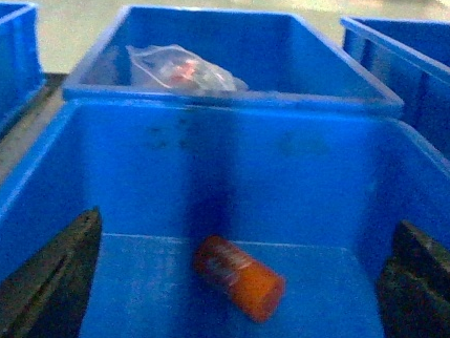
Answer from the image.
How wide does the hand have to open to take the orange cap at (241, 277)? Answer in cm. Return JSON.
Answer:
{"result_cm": 4.0}
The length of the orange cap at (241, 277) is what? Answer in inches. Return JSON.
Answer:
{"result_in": 3.6}
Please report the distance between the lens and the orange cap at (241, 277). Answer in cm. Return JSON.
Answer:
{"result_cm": 38.1}
